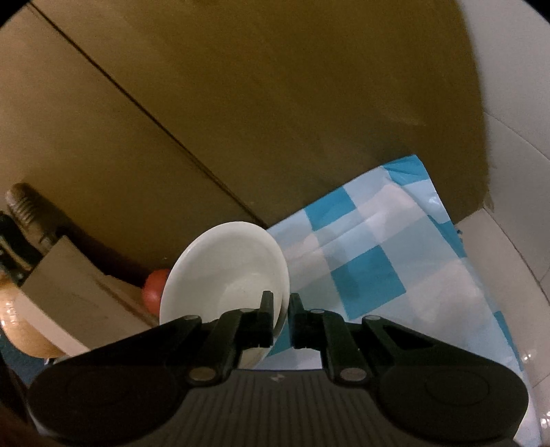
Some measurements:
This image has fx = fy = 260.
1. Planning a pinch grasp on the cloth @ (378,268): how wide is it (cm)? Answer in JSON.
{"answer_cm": 5.5}
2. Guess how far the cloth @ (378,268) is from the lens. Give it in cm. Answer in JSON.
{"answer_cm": 21.5}
